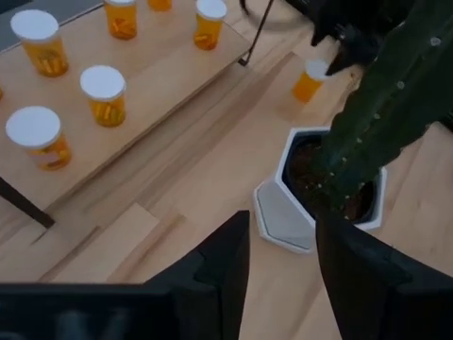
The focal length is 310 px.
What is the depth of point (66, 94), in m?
0.388
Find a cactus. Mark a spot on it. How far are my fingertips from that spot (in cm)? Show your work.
Where the fingertips would meet: at (287, 226), depth ≈ 11.0 cm
Cactus: at (436, 53), depth ≈ 18.4 cm
Ahead = object depth - fingertip depth = 18.4 - 11.0 = 7.4 cm
Right of the fingertips ≈ 9.8 cm
Down from the fingertips ≈ -9.2 cm
Straight-line distance = √(ahead² + right² + down²) = √(7.4² + 9.8² + (-9.2)²) = 15.3 cm
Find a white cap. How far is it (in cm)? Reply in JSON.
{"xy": [33, 127], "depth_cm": 29.4}
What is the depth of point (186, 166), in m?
0.446
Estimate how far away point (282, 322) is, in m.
0.398
